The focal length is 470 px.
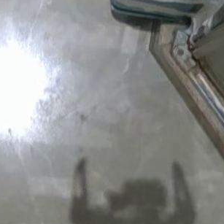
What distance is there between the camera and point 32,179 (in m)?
0.616

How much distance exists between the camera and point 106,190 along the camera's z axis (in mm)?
623

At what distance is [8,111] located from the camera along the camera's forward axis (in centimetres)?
62.2

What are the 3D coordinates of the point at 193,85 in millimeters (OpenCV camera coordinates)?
(102, -36, 615)

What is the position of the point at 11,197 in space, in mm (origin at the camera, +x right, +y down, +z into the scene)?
(-132, 109, 611)

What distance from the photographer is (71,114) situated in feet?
2.067

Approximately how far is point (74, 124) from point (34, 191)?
0.331 ft

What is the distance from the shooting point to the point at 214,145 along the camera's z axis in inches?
25.13

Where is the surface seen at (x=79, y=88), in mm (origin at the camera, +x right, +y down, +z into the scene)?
(-46, -32, 635)

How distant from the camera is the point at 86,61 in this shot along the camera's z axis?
64.0 centimetres

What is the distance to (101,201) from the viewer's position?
0.621 metres

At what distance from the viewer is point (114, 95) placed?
63.8cm

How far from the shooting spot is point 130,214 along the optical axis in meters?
0.622
